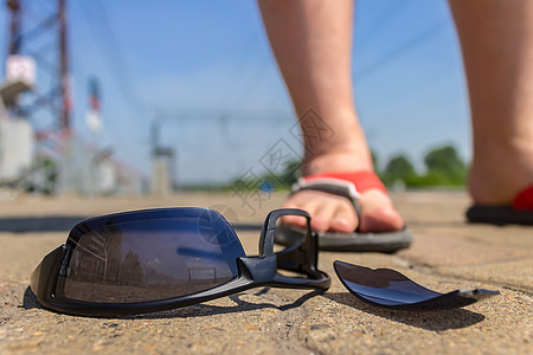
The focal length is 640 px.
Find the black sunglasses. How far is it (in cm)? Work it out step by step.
Pixel: (166, 262)
Edge pixels: (33, 271), (318, 252)
Span in pixels = sqrt((318 - 33)**2 + (271 - 252)**2) = 286 px
True span ~ 13.1 cm
Distance = focal length * true span / span in pixels = 640 * 13.1 / 286 = 29.3 cm
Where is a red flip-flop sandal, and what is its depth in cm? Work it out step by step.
Pixel: (353, 195)
Edge pixels: (293, 192), (410, 241)
Span in pixels = sqrt((410 - 293)**2 + (241 - 192)**2) = 127 px
True span ~ 9.6 cm
Distance = focal length * true span / span in pixels = 640 * 9.6 / 127 = 48.4 cm
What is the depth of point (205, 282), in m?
0.289
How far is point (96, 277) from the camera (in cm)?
29.5
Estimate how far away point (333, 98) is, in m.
0.545
